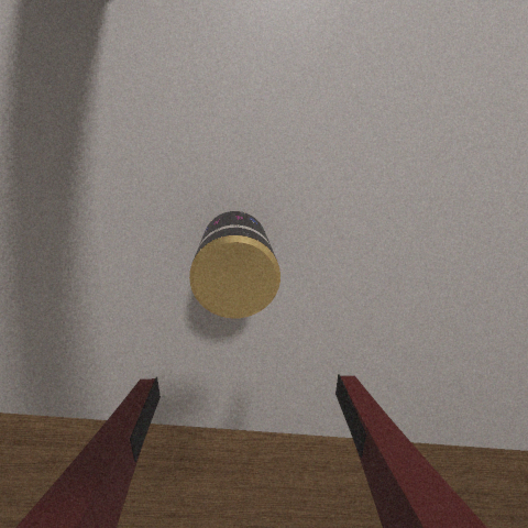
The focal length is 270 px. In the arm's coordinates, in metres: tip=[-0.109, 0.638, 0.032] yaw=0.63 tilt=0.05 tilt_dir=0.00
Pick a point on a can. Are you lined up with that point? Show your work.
Can: pixel (234, 267)
Where the gripper would land: (242, 287)
Offset right in the image ≈ -0.005 m
Offset up in the image ≈ 0.016 m
Image right, in the arm's axes = (cos(yaw), sin(yaw)) = (cos(0.63), sin(0.63)) = (0.808, 0.589)
Image up, in the arm's axes = (-sin(yaw), cos(yaw)) = (-0.589, 0.808)
Move = offset right * image right + offset up * image up = -0.005 * (0.808, 0.589) + 0.016 * (-0.589, 0.808) = (-0.013, 0.010) m
New position = tip + move = (-0.109, 0.638) + (-0.013, 0.010) = (-0.122, 0.648) m
Length of the move = sqrt((-0.013)^2 + 0.010^2) = 0.016 m
Lined up (within 0.02 m)? 0.016 < 0.02, so yes
